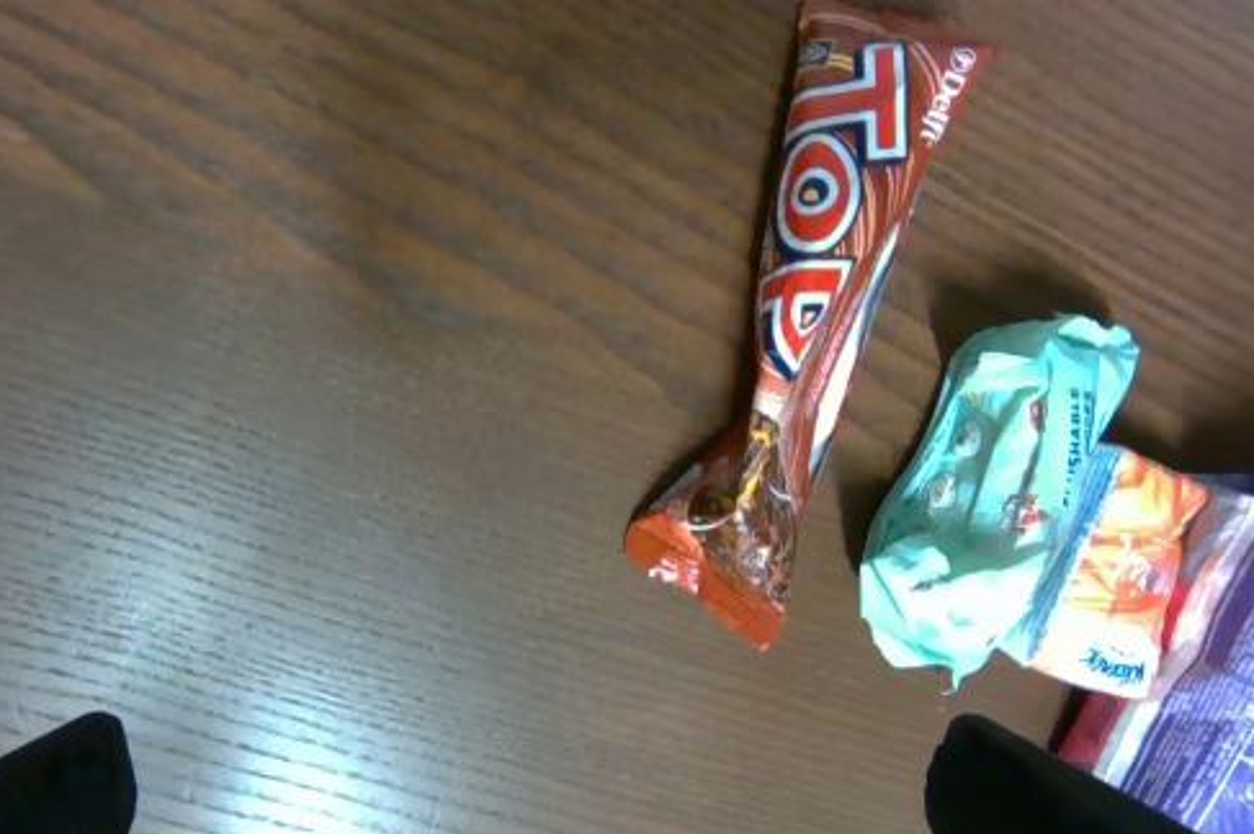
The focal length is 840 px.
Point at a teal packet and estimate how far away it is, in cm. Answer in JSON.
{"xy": [972, 518], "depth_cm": 24.6}
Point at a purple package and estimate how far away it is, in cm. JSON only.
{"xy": [1224, 747], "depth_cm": 26.9}
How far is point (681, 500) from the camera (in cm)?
24.5
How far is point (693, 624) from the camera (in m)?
0.27
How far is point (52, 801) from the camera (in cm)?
8.1
